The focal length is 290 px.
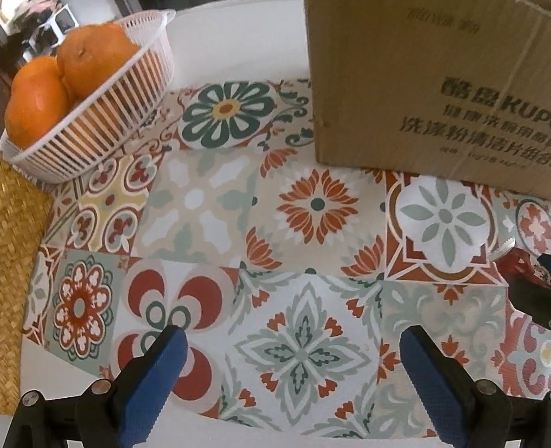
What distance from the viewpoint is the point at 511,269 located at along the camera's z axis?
0.387ft

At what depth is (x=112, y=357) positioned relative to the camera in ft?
0.565

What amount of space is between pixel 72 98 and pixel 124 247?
156 mm

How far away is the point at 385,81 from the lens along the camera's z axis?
0.416 ft

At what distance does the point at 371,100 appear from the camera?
0.141 metres

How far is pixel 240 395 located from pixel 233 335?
3.9cm

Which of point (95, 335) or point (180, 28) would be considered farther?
point (180, 28)

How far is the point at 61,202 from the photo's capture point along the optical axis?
0.252 metres

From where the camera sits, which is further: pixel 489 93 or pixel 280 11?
pixel 280 11

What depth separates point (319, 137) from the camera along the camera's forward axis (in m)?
0.181

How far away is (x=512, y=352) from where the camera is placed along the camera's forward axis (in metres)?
0.129

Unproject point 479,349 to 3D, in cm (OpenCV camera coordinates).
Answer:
(13.1, 7.8, 13.6)

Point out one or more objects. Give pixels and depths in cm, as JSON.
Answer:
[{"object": "table", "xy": [250, 27], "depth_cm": 33.9}, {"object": "white slatted basket", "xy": [110, 120], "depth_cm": 22.9}]

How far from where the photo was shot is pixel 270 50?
297 mm

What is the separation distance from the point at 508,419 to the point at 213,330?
165 millimetres

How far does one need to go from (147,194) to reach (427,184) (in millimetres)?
225

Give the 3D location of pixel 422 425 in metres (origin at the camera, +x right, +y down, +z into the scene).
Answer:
(0.088, 0.120, 0.124)

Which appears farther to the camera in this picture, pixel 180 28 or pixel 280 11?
pixel 180 28
